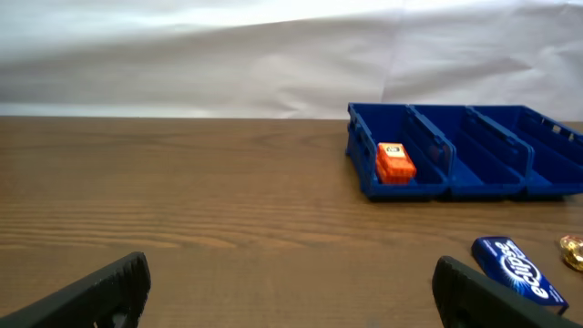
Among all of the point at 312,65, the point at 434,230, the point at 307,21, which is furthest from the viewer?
the point at 312,65

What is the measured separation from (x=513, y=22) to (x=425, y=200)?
38.9 cm

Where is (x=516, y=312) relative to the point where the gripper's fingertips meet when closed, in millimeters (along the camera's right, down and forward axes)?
(48, -5, -35)

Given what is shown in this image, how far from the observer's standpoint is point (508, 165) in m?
0.386

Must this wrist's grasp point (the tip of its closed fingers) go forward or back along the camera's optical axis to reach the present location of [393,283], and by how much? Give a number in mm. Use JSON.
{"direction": "forward", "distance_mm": 192}

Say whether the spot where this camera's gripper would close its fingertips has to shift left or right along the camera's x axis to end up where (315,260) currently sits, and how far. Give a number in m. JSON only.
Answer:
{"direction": "right", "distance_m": 0.032}

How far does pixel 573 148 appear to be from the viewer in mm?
393

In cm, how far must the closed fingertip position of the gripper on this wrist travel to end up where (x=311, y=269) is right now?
21.8

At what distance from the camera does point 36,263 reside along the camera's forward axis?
0.296 metres

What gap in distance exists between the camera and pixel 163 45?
53.5 cm

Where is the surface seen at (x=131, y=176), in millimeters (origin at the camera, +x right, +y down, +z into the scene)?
(-225, 17, 431)

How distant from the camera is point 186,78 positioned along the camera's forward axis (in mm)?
569

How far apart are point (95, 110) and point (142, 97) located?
0.359ft

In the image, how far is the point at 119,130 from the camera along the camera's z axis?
21.87 inches

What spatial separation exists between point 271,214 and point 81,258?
8.20 inches

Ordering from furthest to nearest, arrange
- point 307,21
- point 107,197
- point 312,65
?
1. point 312,65
2. point 307,21
3. point 107,197

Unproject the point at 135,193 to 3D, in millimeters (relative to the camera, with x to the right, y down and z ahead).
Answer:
(-202, 39, 395)

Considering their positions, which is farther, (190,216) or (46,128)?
(46,128)

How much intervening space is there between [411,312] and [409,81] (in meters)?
0.446

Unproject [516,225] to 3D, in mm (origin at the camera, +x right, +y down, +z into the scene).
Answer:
(286, 75, 361)

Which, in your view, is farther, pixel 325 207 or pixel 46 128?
pixel 46 128

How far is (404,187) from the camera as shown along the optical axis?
37.1 cm

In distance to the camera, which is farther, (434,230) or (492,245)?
(434,230)

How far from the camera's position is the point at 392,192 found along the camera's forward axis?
375 millimetres

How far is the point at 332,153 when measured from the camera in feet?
1.646

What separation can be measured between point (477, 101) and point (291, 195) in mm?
467

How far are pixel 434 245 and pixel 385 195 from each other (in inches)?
3.18
